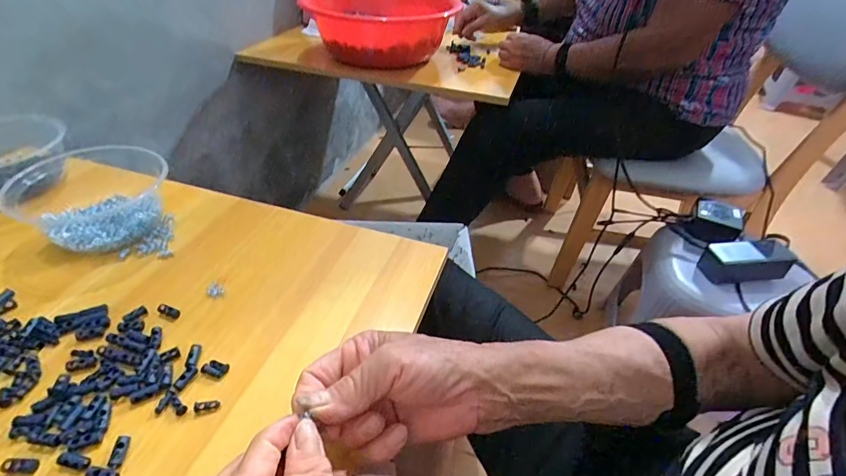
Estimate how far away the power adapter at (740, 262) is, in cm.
72.7
